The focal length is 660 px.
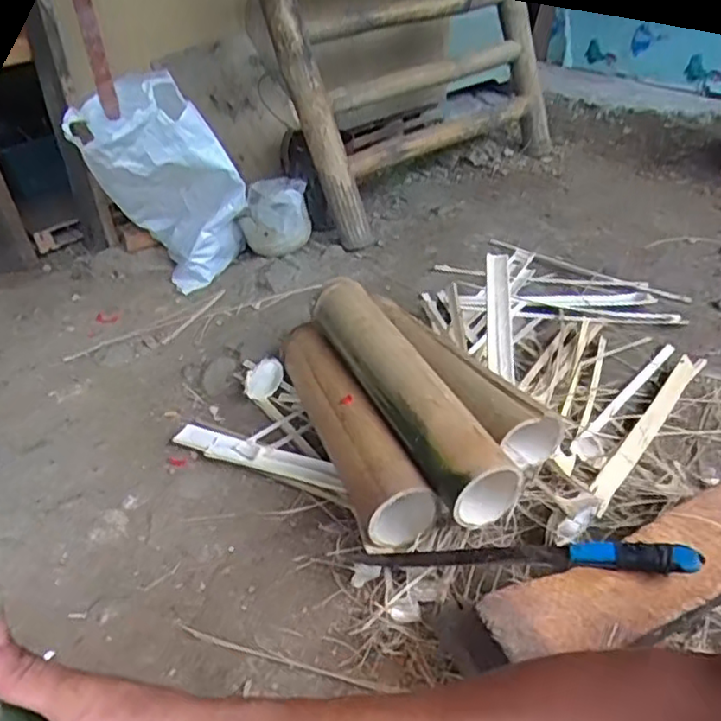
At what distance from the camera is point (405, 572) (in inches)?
33.79

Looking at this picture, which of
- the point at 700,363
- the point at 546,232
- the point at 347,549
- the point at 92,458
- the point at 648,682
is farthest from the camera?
the point at 546,232

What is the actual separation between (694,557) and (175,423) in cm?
83.4

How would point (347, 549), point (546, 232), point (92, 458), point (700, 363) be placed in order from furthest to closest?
point (546, 232) → point (700, 363) → point (92, 458) → point (347, 549)

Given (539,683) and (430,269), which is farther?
(430,269)

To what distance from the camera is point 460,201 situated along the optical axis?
1.82m

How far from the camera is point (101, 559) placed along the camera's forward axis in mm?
930

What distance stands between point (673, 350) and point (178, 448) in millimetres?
947

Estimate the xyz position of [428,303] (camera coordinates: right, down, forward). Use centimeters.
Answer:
(14.1, -11.9, 137.9)

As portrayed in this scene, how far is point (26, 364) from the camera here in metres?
1.34

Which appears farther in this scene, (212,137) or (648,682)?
(212,137)

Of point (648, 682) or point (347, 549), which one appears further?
point (347, 549)

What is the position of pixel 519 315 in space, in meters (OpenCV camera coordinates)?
(0.320, -0.092, 1.342)

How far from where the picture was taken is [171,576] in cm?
91.5

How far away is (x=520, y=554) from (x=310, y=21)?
1.34 meters

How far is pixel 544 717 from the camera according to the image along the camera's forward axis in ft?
0.96

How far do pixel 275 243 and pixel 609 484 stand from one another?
94.8 centimetres

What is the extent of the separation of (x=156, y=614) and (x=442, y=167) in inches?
59.37

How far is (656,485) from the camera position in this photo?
3.219 ft

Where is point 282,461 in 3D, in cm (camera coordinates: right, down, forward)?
(-12.3, 15.8, 104.4)

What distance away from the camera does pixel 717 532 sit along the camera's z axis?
2.595 feet

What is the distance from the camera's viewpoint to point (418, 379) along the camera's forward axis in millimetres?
926

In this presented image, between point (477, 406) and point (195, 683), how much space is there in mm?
500
